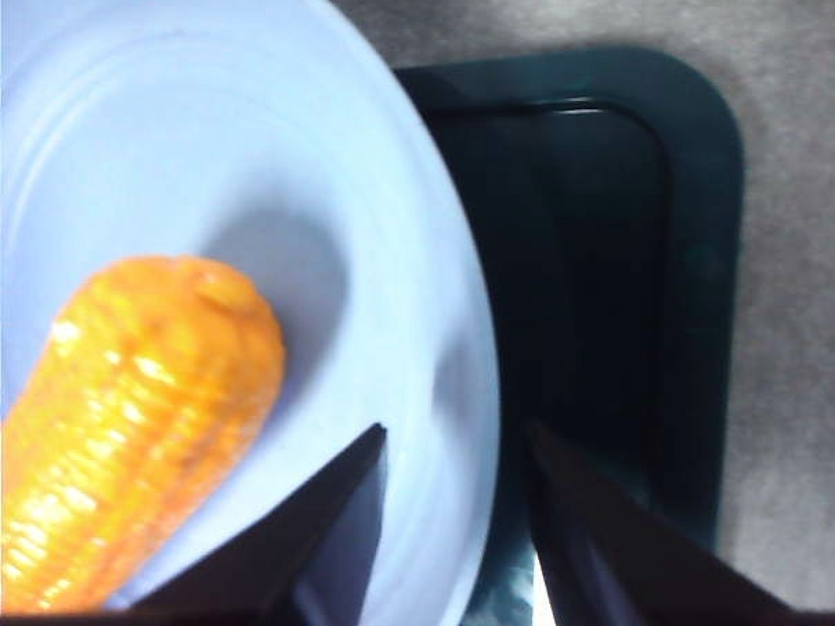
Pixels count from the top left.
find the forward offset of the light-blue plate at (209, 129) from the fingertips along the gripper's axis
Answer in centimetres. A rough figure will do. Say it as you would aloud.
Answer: seven centimetres
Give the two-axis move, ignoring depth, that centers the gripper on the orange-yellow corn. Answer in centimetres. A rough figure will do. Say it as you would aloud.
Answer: left seven centimetres / up zero centimetres
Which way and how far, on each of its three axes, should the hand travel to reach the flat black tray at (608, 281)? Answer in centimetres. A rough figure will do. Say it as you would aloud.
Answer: right three centimetres / up three centimetres / forward two centimetres
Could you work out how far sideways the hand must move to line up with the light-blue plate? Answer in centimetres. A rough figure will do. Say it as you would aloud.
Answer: left seven centimetres
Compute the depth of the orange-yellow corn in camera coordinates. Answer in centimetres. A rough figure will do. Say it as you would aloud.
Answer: thirteen centimetres
